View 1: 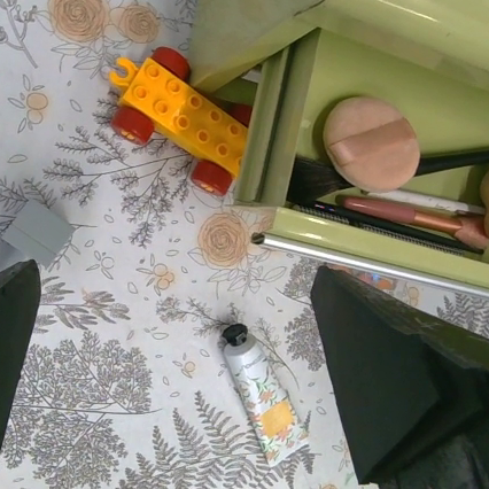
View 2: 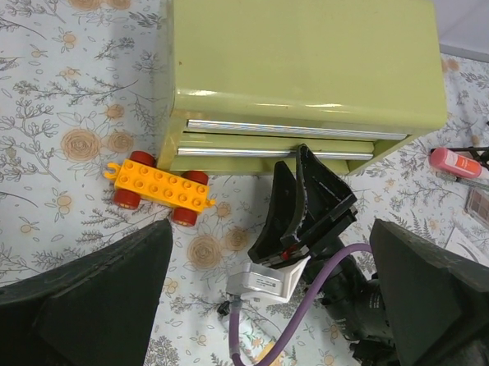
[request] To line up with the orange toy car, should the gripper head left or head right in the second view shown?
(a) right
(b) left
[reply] (b)
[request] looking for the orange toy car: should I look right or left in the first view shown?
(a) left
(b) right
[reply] (a)
